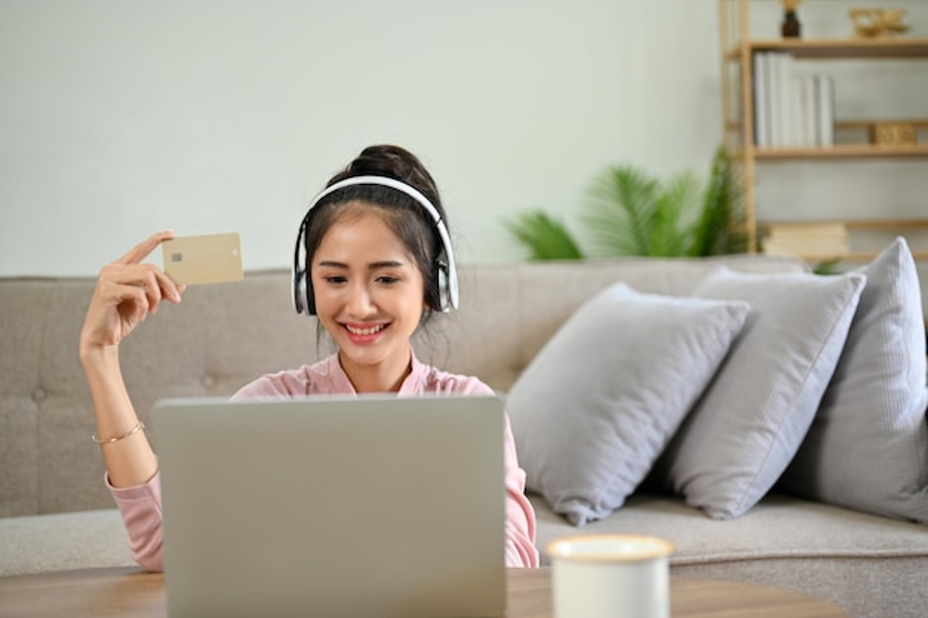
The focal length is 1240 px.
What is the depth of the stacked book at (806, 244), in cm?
455.9
